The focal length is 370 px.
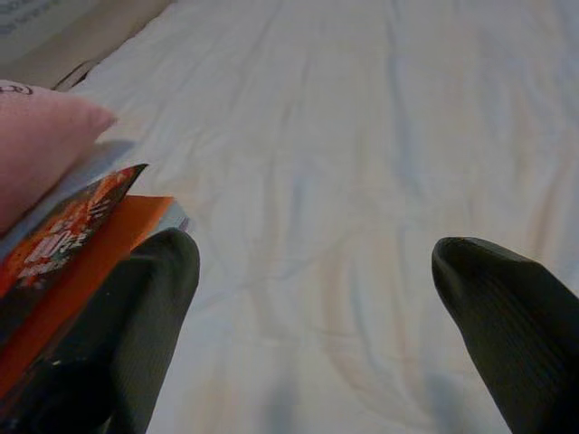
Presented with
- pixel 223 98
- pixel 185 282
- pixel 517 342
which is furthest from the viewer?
pixel 223 98

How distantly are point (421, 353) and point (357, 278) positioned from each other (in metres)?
0.06

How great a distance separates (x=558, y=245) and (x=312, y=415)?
0.17 metres

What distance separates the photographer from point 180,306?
8.9cm

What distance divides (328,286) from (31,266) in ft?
0.67

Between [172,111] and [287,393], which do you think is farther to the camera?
[172,111]

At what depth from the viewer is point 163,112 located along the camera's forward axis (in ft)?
1.49

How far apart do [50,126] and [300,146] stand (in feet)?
0.74

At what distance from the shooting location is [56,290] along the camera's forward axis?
0.23 meters

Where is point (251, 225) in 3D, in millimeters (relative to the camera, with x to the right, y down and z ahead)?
(-31, 9, 281)

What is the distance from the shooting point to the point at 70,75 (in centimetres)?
61.4

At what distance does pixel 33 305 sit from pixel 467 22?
53.3 cm

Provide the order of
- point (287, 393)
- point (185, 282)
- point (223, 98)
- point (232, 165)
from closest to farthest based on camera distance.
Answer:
point (185, 282) < point (287, 393) < point (232, 165) < point (223, 98)

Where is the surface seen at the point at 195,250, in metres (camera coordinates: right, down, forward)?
(-0.027, 0.010, 0.103)

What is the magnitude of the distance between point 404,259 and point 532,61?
281 millimetres

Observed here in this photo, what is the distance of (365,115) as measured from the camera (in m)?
0.36

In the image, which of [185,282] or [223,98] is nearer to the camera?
[185,282]

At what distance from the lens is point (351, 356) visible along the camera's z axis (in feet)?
0.64

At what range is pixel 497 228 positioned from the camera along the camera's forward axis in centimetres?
23.3

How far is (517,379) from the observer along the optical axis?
6.9cm

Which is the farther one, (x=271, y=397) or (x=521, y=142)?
(x=521, y=142)

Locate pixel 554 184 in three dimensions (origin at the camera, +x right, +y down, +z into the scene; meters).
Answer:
(0.180, -0.020, 0.248)

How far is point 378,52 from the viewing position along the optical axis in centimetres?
44.7
